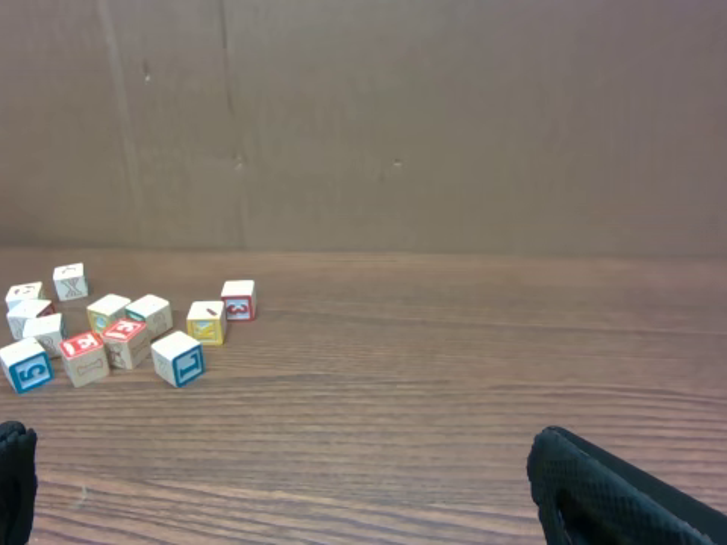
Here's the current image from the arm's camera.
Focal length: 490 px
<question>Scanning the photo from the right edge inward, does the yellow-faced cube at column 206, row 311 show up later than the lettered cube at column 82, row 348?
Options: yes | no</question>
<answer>no</answer>
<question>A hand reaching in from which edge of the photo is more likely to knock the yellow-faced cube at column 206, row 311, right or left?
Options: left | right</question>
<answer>left</answer>
